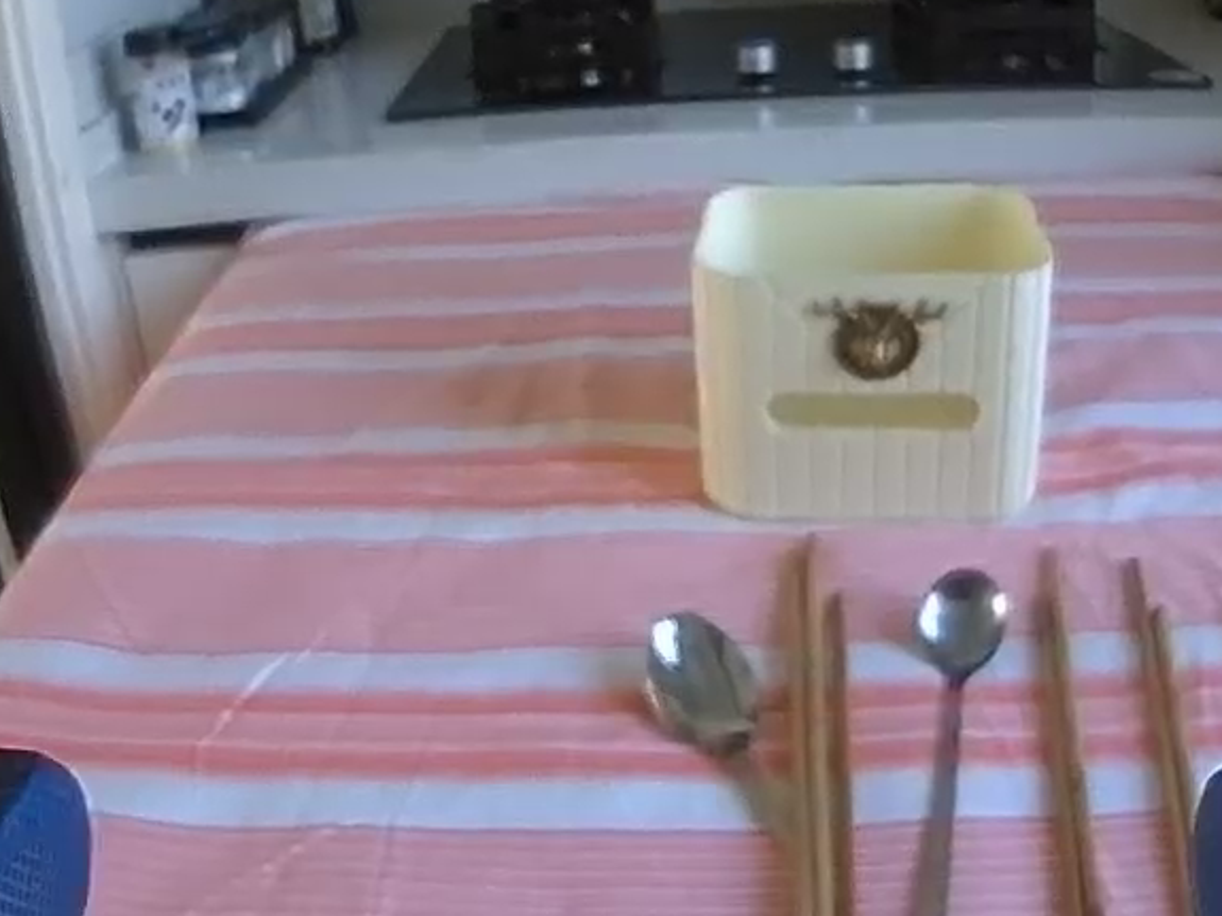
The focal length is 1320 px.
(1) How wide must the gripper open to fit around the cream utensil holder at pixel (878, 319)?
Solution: Looks like 0.156 meters.
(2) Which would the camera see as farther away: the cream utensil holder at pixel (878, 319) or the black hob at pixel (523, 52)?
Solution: The black hob sits farther back.
